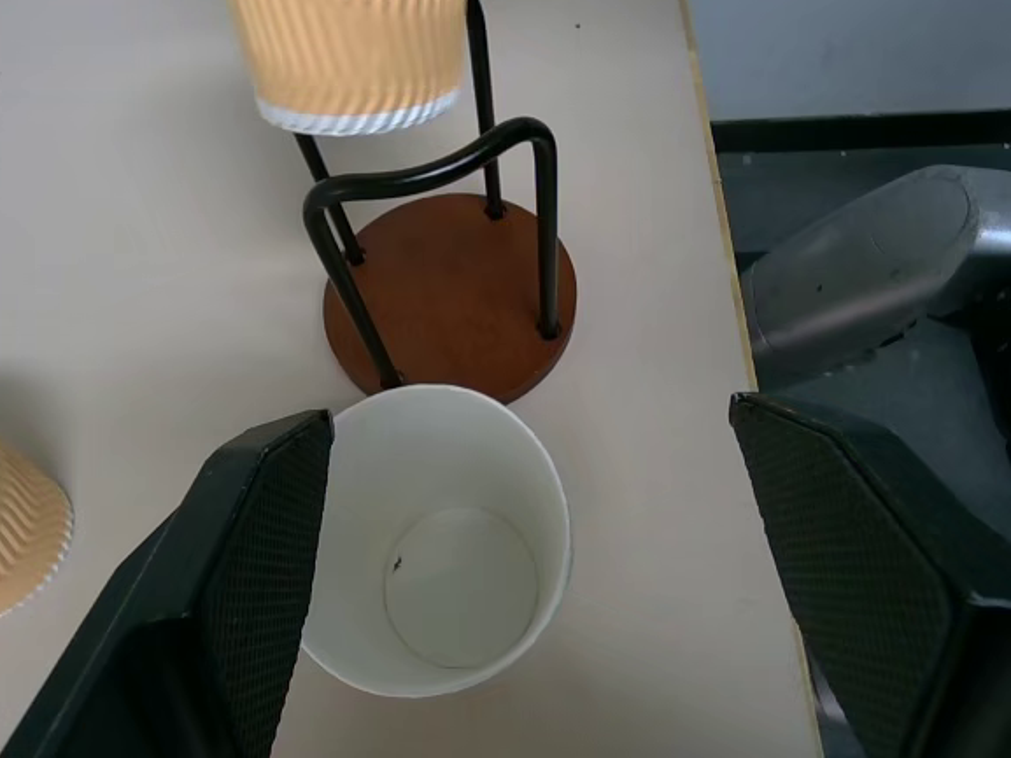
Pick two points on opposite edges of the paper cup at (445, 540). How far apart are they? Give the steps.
True size ≈ 7.0 cm
Edges: (422, 695), (468, 391)
Apparent size = sqrt((468 - 422)^2 + (695 - 391)^2) = 307 px
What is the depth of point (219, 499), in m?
0.073
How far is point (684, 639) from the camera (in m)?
0.227
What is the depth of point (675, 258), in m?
0.289
